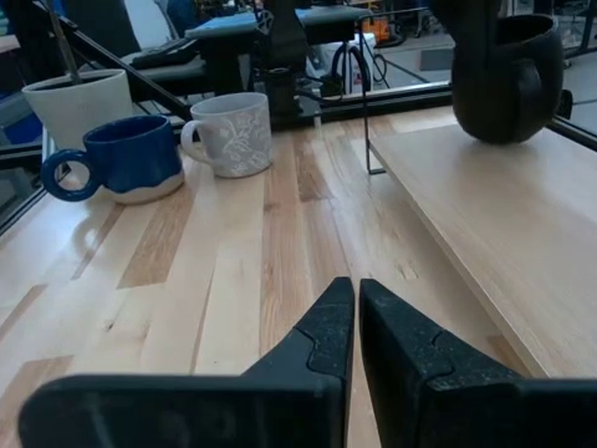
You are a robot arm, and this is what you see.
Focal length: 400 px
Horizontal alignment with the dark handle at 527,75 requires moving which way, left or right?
Right, that's it.
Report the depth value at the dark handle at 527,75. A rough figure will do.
The dark handle at 527,75 sits about 15 inches away.
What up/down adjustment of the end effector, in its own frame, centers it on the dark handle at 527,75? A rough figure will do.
2 inches up.
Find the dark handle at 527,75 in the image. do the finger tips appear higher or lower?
The finger tips are lower in the image.
